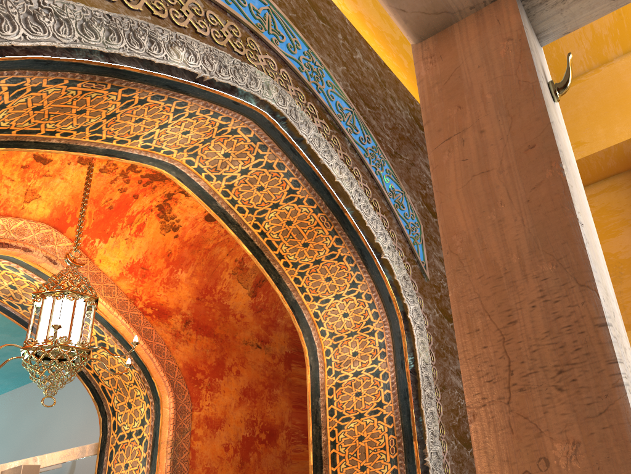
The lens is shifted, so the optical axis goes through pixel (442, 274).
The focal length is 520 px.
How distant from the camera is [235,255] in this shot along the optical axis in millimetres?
7036

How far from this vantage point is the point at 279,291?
16.8ft

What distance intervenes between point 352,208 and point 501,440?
3992 mm

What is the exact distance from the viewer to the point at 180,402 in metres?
6.15

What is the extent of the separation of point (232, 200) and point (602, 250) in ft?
15.5

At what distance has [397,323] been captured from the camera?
4.83 m

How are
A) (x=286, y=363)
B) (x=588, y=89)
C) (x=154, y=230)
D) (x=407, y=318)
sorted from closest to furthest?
(x=407, y=318) → (x=154, y=230) → (x=588, y=89) → (x=286, y=363)

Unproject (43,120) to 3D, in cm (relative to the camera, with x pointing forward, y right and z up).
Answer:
(308, -236, 91)

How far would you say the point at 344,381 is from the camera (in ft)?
16.2

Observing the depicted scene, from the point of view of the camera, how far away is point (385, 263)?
4.86 m

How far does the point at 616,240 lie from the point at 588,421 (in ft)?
21.8

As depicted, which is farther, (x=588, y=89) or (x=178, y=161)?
(x=588, y=89)

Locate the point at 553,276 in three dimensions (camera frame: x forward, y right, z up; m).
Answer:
(0.86, 0.18, 0.00)

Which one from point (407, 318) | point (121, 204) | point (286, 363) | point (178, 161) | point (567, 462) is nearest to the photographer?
point (567, 462)

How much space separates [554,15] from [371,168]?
4.11 m

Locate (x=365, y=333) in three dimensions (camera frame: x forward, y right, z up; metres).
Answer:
(4.96, -0.72, -0.56)

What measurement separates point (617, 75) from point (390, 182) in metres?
3.61

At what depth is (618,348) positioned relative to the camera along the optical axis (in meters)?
0.80

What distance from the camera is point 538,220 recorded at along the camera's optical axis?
0.91 meters

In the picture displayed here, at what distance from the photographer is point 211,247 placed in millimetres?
6715

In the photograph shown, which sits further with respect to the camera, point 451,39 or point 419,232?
point 419,232

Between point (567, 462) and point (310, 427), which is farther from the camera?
point (310, 427)

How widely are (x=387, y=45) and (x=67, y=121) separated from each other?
4.09 metres
